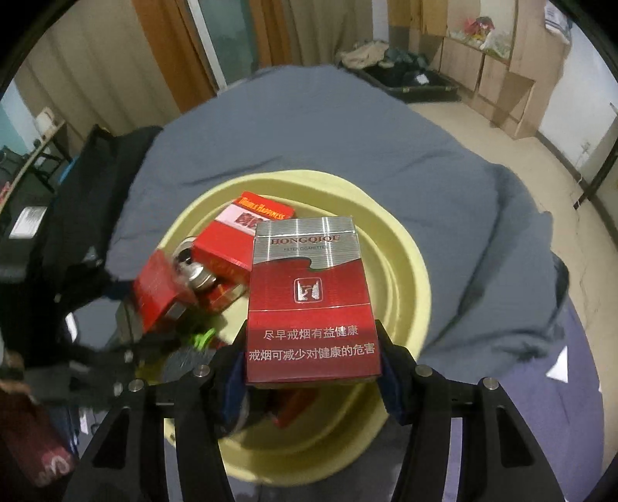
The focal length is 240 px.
Quick one: the point at (x=312, y=161) nearer the lens than the point at (x=130, y=97)? Return JSON. Answer: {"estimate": true}
Measure the point at (x=126, y=136) to the point at (x=479, y=221), straight line. Give it in m. Return JSON. Answer: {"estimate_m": 0.905}
which one closer to camera, the point at (x=479, y=221) or the point at (x=202, y=80)? Return JSON. Answer: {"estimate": "point at (x=479, y=221)"}
Find out if the point at (x=394, y=124) is farther than 0.8 m from the camera
Return JSON. Answer: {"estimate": false}
How far away from the viewer does the point at (x=391, y=241) sit? Give it in m. Return JSON. Answer: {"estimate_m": 0.190}
Report the point-to-point distance between the point at (x=130, y=97) and the point at (x=312, y=161). Give it in m. Return JSON. Answer: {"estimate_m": 1.453}
Along the viewing direction, how far away is the point at (x=126, y=136)? Give it in m. Return JSON. Answer: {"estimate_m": 0.526}
Now find how far the point at (x=202, y=80) is from the point at (x=394, y=124). Give it in m. Return JSON. Answer: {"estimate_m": 1.511}
